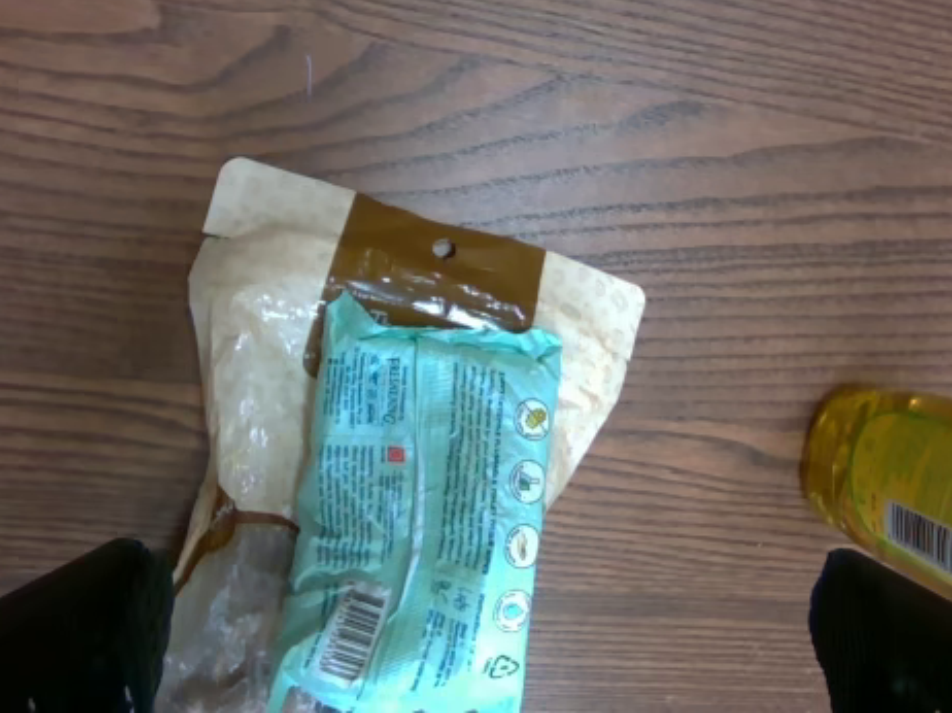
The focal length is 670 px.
To line up on the teal pouch near (404, 631), the camera view shows the gripper should go down.
To touch the tan snack bag near (308, 240), the robot must shift its gripper 55 mm to the left, 8 mm up and 136 mm forward.
The range from the camera to the teal pouch near (404, 631) is 197 mm.
The side offset from the fingertips to the bottle near (936, 479) works out to 148 mm to the right.
Relative to the jaws, the side-to-side position of the teal pouch near (404, 631) is 22 mm to the left.
Moving straight along its axis, the tool tip reaches the level of the bottle near (936, 479) after 104 mm.
